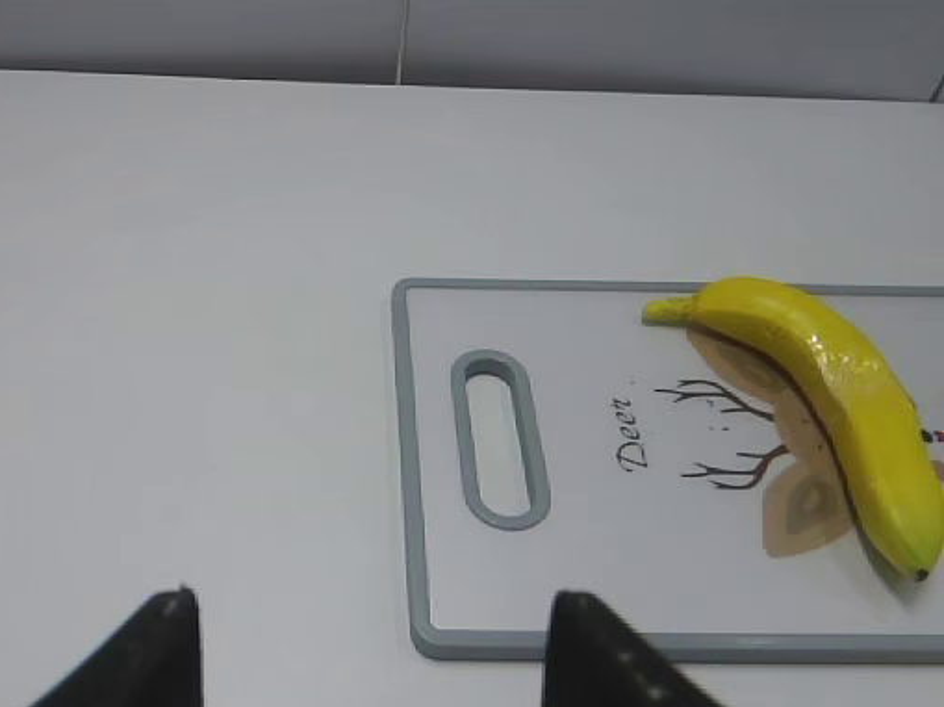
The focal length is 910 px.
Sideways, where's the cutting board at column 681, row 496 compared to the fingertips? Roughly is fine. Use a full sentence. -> Lining my fingers up with the cutting board at column 681, row 496 takes a sideways move of 6 inches to the right.
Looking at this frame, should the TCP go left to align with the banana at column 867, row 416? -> no
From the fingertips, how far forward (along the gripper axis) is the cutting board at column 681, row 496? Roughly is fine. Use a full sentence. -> For the fingertips to be even with the cutting board at column 681, row 496, the arm must advance 11 inches.
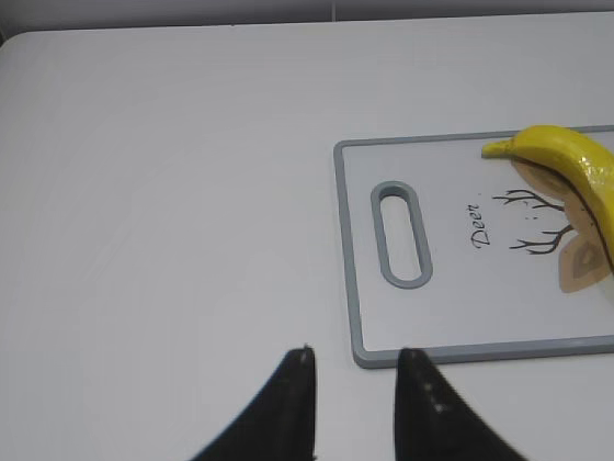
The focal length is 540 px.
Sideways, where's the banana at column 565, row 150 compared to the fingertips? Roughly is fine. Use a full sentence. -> Lining my fingers up with the banana at column 565, row 150 takes a sideways move of 7 inches to the right.
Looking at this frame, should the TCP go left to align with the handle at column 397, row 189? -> no
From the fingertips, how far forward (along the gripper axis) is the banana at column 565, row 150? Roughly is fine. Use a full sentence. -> For the fingertips to be even with the banana at column 565, row 150, the arm must advance 14 inches.
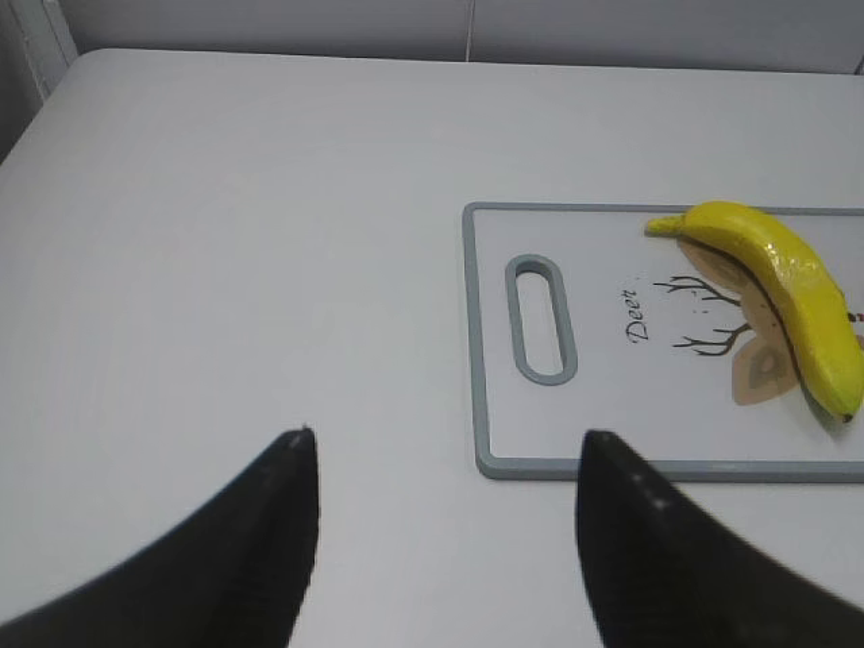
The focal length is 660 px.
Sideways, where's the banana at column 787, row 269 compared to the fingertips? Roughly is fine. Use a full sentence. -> Lining my fingers up with the banana at column 787, row 269 takes a sideways move of 9 inches to the right.
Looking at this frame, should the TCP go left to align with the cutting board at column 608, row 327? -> no
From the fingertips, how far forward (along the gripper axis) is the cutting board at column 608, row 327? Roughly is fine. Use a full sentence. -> For the fingertips to be even with the cutting board at column 608, row 327, the arm must advance 12 inches.
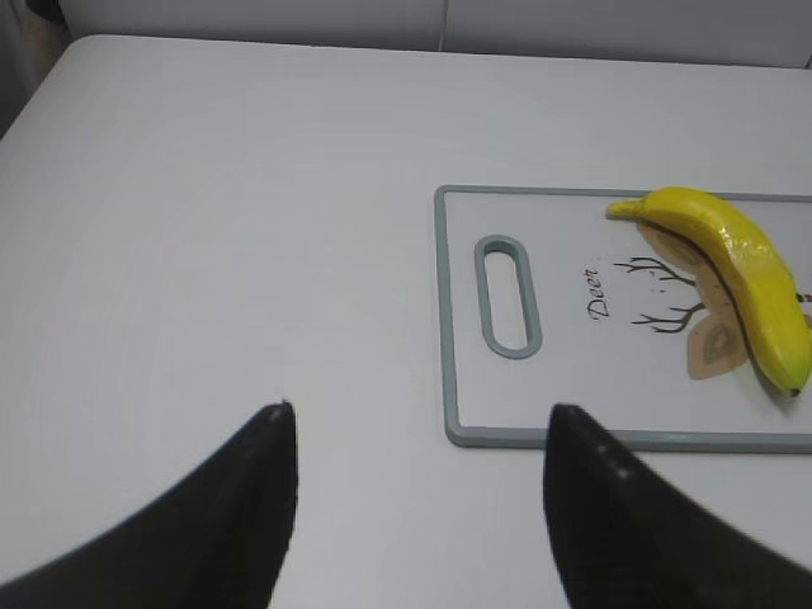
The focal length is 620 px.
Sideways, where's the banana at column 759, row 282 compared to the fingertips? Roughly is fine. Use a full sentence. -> Lining my fingers up with the banana at column 759, row 282 takes a sideways move of 9 inches to the right.
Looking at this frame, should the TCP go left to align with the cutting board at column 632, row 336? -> no
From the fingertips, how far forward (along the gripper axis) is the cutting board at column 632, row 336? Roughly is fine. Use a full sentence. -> For the fingertips to be even with the cutting board at column 632, row 336, the arm must advance 11 inches.
